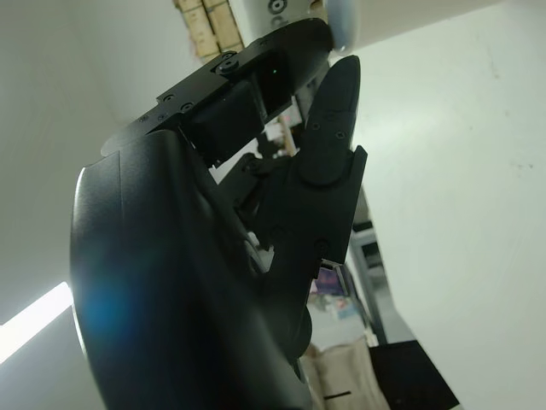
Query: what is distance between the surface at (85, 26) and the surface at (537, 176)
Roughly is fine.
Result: 198 centimetres
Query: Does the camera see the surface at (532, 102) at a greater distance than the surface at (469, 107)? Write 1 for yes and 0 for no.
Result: 0
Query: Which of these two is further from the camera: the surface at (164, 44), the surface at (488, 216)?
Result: The surface at (164, 44), I'd say.
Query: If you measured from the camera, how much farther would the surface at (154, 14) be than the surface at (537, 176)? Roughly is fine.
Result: by 119 centimetres
